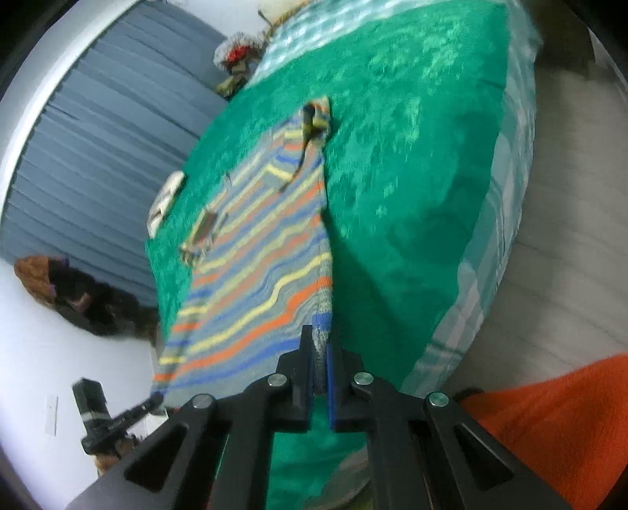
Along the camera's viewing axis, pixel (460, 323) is 21.6 cm out.
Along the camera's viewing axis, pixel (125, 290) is 184.2 cm out.
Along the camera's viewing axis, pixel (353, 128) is 27.3 cm out.
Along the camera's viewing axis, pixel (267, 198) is 37.2 cm out.
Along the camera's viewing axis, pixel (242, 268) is 32.7 cm out.
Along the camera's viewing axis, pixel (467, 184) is 17.7 cm out.
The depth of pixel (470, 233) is 18.3 cm.
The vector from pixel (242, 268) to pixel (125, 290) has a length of 235.6 cm.
